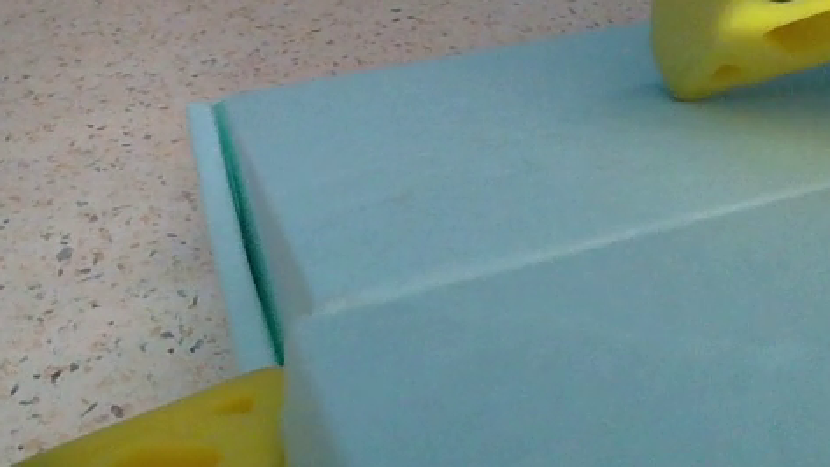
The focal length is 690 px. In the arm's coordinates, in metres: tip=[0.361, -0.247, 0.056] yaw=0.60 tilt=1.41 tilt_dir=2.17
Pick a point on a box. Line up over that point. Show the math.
Box: at (520, 264)
Spot straight below the gripper: (335, 408)
Gap right in the picture ~ 0.022 m
Gap up in the picture ~ 0.002 m
Picture right, in the arm's axes = (cos(yaw), sin(yaw)) = (cos(0.60), sin(0.60)) = (0.825, 0.565)
Picture up, in the arm's axes = (-sin(yaw), cos(yaw)) = (-0.565, 0.825)
Move = gap right * picture right + gap up * picture up = 0.022 * (0.825, 0.565) + 0.002 * (-0.565, 0.825) = (0.017, 0.014) m
Goal = tip + move = (0.361, -0.247) + (0.017, 0.014) = (0.378, -0.233) m
Length of the move = sqrt(0.017**2 + 0.014**2) = 0.022 m
Lined up before moving (within 0.02 m)? 0.022 >= 0.02, so no
